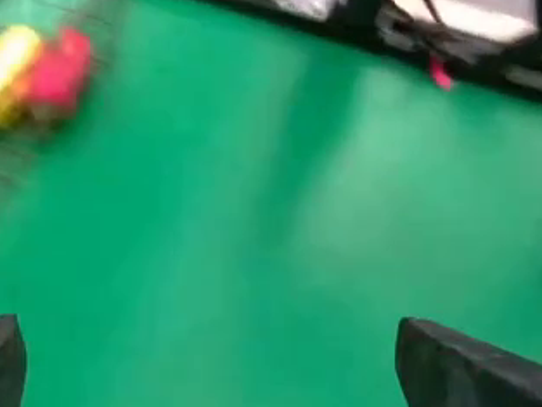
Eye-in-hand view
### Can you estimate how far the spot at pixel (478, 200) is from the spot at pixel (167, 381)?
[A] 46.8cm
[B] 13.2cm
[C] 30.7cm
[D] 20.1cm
C

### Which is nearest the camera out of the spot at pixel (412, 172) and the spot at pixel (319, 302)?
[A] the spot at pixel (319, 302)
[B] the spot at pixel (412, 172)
A

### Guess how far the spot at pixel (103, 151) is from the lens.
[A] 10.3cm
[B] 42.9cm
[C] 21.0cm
B

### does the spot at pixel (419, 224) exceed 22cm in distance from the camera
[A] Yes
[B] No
A

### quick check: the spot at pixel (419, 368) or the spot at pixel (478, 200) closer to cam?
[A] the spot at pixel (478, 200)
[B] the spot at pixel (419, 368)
B

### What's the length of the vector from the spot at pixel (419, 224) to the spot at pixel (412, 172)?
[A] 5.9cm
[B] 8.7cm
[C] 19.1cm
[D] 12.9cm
A

